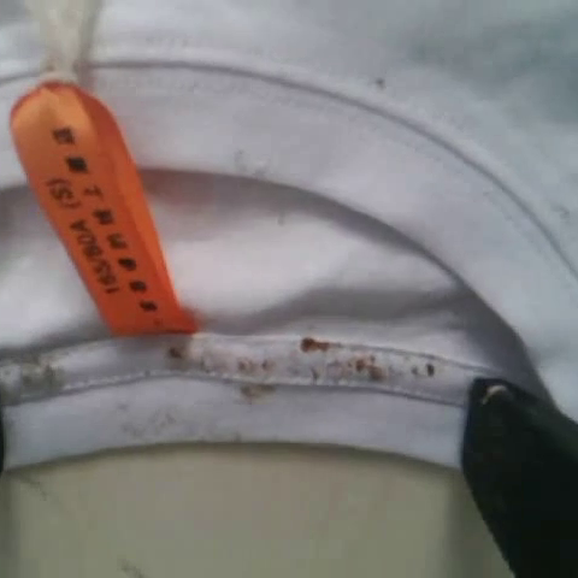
the orange neck tag at column 101, row 230 z-depth: 9.3 centimetres
the orange neck tag at column 101, row 230 grasp width: 1.4 centimetres
viewer distance to the collar at column 329, row 411: 12.0 centimetres
